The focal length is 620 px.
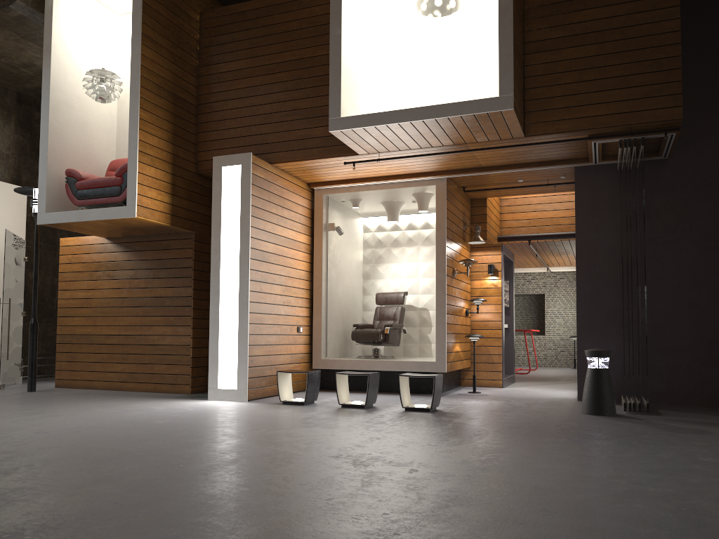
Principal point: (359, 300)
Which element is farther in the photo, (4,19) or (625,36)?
(4,19)

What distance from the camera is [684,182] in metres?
7.66

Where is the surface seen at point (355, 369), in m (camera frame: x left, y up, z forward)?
(0.06, -0.99, 8.95)

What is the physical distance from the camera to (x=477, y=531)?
2.59 meters

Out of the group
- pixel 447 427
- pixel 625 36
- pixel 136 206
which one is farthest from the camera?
pixel 136 206

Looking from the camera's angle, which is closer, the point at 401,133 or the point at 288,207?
the point at 401,133

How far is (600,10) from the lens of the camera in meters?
6.78

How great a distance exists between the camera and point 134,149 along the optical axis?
755 centimetres

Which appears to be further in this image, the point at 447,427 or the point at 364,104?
the point at 364,104

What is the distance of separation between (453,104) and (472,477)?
413 centimetres

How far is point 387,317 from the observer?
10.0 m

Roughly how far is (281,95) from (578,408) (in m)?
5.39

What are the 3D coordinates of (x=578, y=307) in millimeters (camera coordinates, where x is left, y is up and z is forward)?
(-2831, -93, 8023)

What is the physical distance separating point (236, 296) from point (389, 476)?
4.57 meters

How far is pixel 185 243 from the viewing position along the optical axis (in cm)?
862

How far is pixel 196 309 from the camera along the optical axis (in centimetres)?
863

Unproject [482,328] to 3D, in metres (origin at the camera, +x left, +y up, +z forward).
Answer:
(-1.99, -0.46, 10.04)

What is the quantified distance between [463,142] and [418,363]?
306cm

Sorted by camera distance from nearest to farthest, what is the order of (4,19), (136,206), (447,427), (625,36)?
1. (447,427)
2. (625,36)
3. (136,206)
4. (4,19)

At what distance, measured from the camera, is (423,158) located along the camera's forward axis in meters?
7.87

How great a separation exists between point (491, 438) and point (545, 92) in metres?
4.09

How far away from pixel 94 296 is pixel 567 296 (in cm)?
1243

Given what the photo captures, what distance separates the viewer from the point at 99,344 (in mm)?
9112
